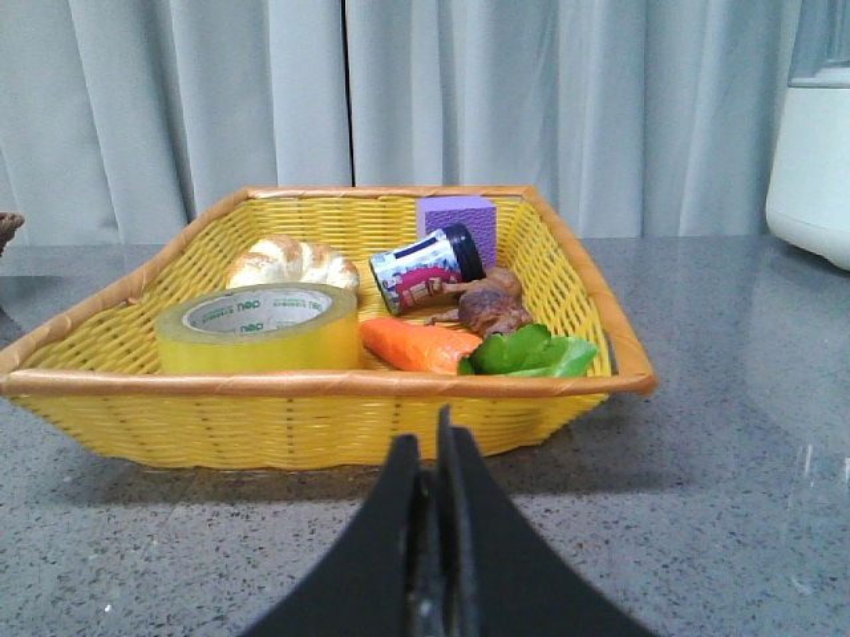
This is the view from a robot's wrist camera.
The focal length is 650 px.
The distance from the fingertips to the yellow basket at (89,394) is 204mm.
The along-axis distance from the fingertips to the croissant at (279,258) works out to 380mm.
The forward offset of the carrot at (408,345) from the gripper's fingertips along the approach axis is 245mm.
